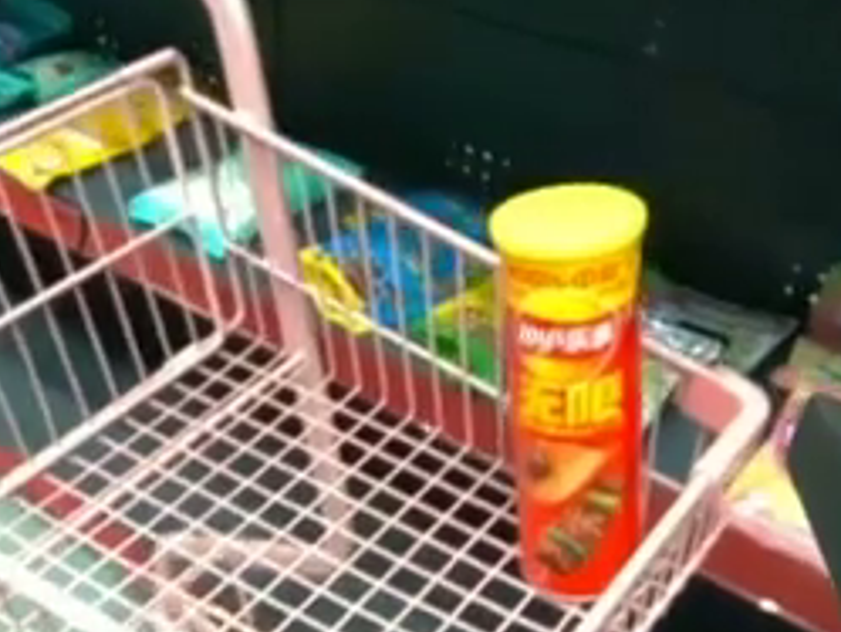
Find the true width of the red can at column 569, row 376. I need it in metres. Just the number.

0.063

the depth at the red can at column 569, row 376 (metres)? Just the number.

0.515

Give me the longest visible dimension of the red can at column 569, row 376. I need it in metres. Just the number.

0.215

